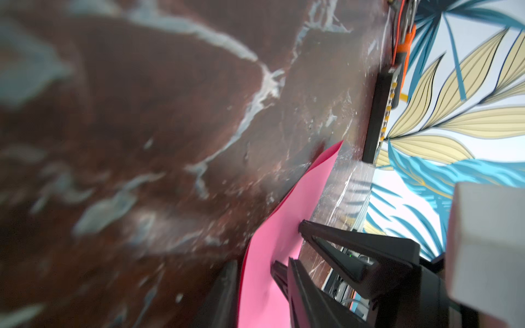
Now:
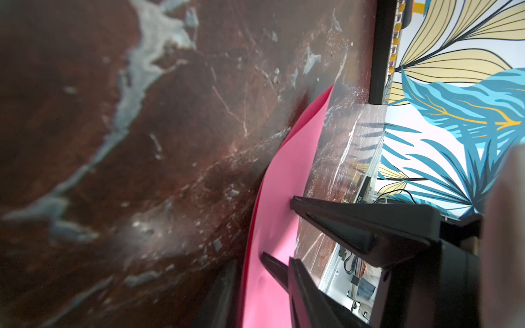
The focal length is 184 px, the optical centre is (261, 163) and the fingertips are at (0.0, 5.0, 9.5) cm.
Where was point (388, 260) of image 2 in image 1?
[377, 288]
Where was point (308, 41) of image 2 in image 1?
[331, 105]
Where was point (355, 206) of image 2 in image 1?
[353, 233]
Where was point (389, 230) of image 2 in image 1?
[381, 254]
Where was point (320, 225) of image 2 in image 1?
[322, 250]
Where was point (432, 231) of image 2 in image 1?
[414, 257]
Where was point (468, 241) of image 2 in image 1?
[440, 272]
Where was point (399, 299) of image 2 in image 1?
[385, 327]
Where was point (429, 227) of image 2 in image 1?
[412, 254]
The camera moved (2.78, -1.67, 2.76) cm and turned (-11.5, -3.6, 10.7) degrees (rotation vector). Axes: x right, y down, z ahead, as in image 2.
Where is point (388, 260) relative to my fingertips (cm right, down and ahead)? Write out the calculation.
In image 1: (377, 288)
Lens distortion: small
Corrected for the turn = (377, 288) rotated by (11.5, 3.6, -10.7) degrees = (399, 222)
Disparity in y = 222 - 260 = -38 px
Pixels from centre = 222 - 163 = 59 px
Depth = (focal length · move down - pixels from centre · move ahead) / disparity = (184 · (-1.67) - 59 · 2.76) / (-38) = (-307.28 - 162.84) / (-38) = -470.12 / (-38) = 12.4 cm
Right of the camera ≈ 8.6 cm
Down from the camera ≈ 6.1 cm
From the fingertips = (right, down, depth) - fingertips = (8.6, 6.1, 12.4) - (0.0, 5.0, 9.5) = (8.6, 1.1, 2.9) cm
Would the fingertips close on that exact spot? no
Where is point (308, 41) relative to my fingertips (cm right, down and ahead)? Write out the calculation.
In image 1: (331, 105)
Lens distortion: small
Corrected for the turn = (331, 105) rotated by (11.5, 3.6, -10.7) degrees = (335, 44)
Disparity in x = 335 - 308 = 27 px
Pixels from centre = 335 - 261 = 74 px
Depth = (focal length · move right - pixels from centre · move ahead) / disparity = (184 · 2.78 - 74 · 2.76) / 27 = (511.52 - 204.24) / 27 = 307.28 / 27 = 11.4 cm
Right of the camera ≈ 2.9 cm
Down from the camera ≈ -7.1 cm
From the fingertips = (right, down, depth) - fingertips = (2.9, -7.1, 11.4) - (0.0, 5.0, 9.5) = (2.9, -12.1, 1.9) cm
Would the fingertips close on that exact spot? no
